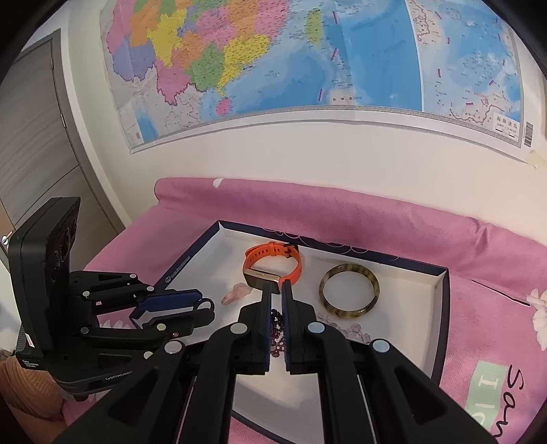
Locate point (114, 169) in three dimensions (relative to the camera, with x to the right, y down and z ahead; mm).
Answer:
(-834, -349, 813)

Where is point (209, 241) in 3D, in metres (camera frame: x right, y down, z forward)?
(-0.092, 0.007, 0.289)

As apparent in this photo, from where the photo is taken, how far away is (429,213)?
0.203 meters

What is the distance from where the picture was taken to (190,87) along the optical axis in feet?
0.911

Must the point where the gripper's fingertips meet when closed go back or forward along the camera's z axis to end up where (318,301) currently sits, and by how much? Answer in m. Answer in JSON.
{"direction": "forward", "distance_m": 0.071}

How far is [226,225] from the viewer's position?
0.295 m

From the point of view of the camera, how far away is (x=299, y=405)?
5.05 inches

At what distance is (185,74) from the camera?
0.860 feet

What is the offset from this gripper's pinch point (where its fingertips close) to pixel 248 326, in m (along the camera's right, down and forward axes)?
(-0.011, -0.001, -0.052)

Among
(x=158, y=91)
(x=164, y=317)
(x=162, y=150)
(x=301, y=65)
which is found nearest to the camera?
(x=164, y=317)

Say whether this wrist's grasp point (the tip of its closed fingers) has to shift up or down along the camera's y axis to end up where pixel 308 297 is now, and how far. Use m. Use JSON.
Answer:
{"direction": "down", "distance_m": 0.027}

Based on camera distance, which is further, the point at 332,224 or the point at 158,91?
the point at 158,91

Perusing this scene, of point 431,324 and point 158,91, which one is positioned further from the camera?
point 158,91

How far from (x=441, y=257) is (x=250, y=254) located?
24.6 cm

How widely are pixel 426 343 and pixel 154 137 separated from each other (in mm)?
647

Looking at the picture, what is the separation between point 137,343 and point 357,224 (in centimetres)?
26.9

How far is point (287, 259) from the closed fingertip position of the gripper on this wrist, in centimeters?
12.3

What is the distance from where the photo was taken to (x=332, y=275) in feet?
0.713

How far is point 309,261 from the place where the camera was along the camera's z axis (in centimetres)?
23.7

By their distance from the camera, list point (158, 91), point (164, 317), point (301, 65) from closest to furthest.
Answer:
1. point (164, 317)
2. point (301, 65)
3. point (158, 91)

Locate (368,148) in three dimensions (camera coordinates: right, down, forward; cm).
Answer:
(11.1, -10.4, 21.6)

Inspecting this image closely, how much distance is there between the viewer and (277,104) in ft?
0.779

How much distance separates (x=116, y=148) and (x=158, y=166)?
0.380 meters

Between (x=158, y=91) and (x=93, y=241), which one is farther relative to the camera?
(x=93, y=241)

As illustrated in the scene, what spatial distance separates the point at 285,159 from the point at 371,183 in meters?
0.126

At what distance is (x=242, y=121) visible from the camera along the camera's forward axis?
0.926 feet

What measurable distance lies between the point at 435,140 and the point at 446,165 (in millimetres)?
32
